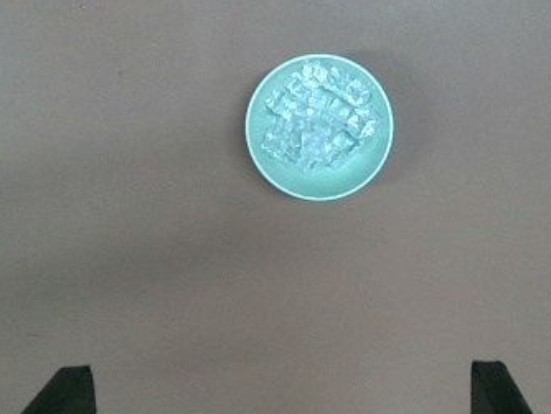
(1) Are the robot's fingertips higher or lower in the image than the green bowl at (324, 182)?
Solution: lower
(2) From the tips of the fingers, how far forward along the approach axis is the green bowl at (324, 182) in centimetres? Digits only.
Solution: 44.2
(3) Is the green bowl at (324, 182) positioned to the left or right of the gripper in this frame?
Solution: right
